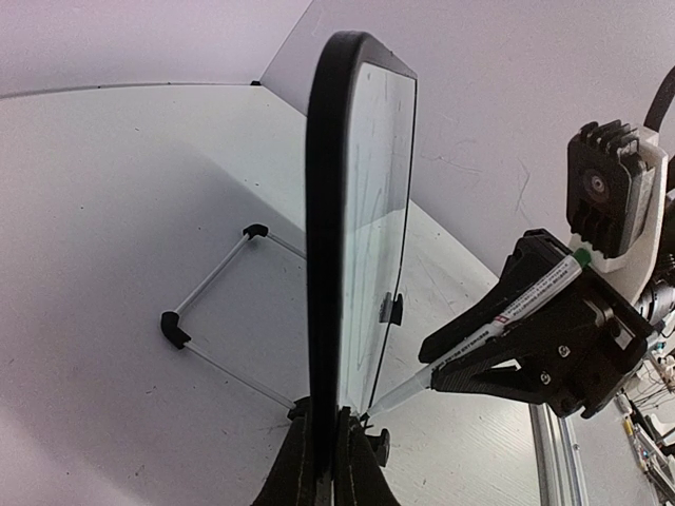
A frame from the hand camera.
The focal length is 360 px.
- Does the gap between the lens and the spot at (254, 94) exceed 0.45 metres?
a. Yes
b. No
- a
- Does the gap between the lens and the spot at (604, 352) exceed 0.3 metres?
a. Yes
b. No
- b
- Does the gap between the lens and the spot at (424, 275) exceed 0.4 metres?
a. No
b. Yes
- b
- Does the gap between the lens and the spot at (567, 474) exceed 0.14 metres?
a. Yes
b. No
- a
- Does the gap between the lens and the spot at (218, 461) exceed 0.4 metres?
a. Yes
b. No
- b
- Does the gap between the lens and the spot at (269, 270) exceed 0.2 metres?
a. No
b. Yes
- b
